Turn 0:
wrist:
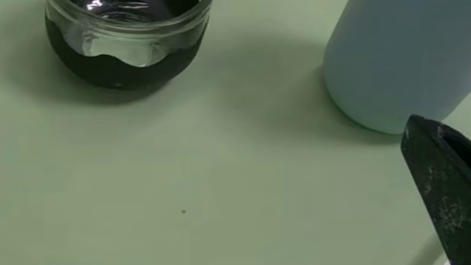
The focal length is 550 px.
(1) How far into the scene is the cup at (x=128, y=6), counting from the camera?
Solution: The distance from the camera to the cup at (x=128, y=6) is 27.4 cm.
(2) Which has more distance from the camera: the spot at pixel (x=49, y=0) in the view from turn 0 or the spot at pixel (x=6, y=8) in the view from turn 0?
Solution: Checking the spot at pixel (x=6, y=8) in the view from turn 0 against the spot at pixel (x=49, y=0) in the view from turn 0, the farther from the camera turns out to be the spot at pixel (x=6, y=8) in the view from turn 0.
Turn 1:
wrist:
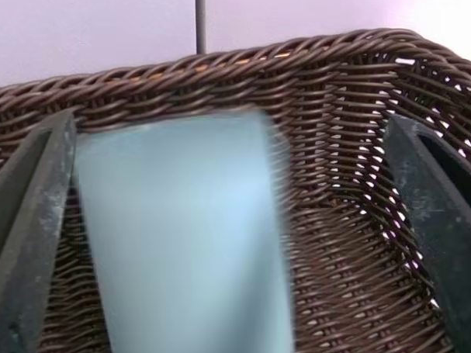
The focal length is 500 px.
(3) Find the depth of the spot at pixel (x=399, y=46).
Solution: Seen from the camera, the spot at pixel (x=399, y=46) lies at a depth of 24.8 cm.
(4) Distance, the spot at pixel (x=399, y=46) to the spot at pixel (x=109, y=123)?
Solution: The Euclidean distance from the spot at pixel (x=399, y=46) to the spot at pixel (x=109, y=123) measures 14.5 cm.
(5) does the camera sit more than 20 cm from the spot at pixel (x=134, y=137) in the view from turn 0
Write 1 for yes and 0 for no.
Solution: 1
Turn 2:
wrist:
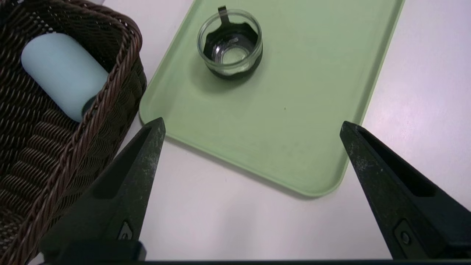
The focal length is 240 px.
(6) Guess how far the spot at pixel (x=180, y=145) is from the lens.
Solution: Along the camera's viewing axis, the spot at pixel (x=180, y=145) is 30.9 cm out.
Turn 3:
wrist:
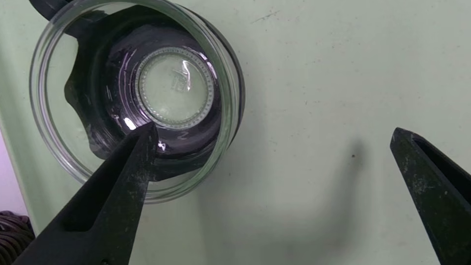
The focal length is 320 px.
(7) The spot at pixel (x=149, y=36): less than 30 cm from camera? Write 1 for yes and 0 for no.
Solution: 1
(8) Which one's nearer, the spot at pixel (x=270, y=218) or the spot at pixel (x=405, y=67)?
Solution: The nearer to the camera, of the spot at pixel (x=270, y=218) and the spot at pixel (x=405, y=67), is the spot at pixel (x=405, y=67).
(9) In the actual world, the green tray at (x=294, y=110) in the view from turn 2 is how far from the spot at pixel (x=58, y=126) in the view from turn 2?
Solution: Going straight from the green tray at (x=294, y=110) in the view from turn 2 to the spot at pixel (x=58, y=126) in the view from turn 2 covers 32.7 cm.
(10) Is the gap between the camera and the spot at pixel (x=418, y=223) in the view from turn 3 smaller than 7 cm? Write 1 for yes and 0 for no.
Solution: 0
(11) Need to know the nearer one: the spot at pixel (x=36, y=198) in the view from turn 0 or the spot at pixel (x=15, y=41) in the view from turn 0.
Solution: Looking at the spot at pixel (x=36, y=198) in the view from turn 0 and the spot at pixel (x=15, y=41) in the view from turn 0, what sits nearer the lens is the spot at pixel (x=36, y=198) in the view from turn 0.
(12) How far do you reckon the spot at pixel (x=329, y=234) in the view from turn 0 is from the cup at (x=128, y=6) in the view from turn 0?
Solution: The 3D distance between the spot at pixel (x=329, y=234) in the view from turn 0 and the cup at (x=128, y=6) in the view from turn 0 comes to 14.5 cm.
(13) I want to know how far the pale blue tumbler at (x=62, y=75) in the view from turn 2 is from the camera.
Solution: The pale blue tumbler at (x=62, y=75) in the view from turn 2 has a depth from the camera of 26.6 cm.
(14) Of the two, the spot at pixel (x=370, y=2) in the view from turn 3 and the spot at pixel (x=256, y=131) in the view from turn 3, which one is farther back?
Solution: Measured from the camera, the farther of the spot at pixel (x=370, y=2) in the view from turn 3 and the spot at pixel (x=256, y=131) in the view from turn 3 is the spot at pixel (x=256, y=131) in the view from turn 3.
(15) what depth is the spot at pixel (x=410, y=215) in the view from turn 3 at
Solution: The spot at pixel (x=410, y=215) in the view from turn 3 appears at a camera distance of 15.7 cm.
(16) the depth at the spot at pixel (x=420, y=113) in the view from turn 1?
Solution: By my estimate, the spot at pixel (x=420, y=113) in the view from turn 1 is 25.5 cm from the camera.
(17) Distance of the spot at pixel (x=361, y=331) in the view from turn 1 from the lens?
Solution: The distance from the camera to the spot at pixel (x=361, y=331) in the view from turn 1 is 24.6 cm.
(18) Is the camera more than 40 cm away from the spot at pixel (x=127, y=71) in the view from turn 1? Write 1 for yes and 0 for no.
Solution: 0
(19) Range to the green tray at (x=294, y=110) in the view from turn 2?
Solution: In camera coordinates, the green tray at (x=294, y=110) in the view from turn 2 has a depth of 29.2 cm.
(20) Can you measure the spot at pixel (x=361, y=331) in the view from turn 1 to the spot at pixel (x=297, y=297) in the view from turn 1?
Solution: The segment joining the spot at pixel (x=361, y=331) in the view from turn 1 and the spot at pixel (x=297, y=297) in the view from turn 1 has a length of 3.3 cm.
